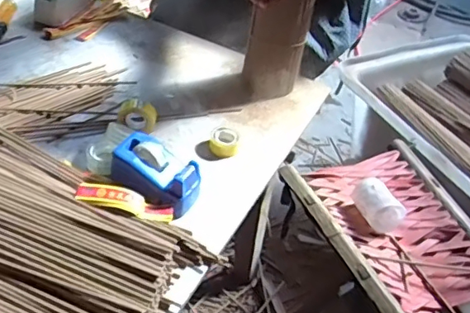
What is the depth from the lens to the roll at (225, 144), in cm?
68.9
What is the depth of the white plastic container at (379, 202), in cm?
78.6
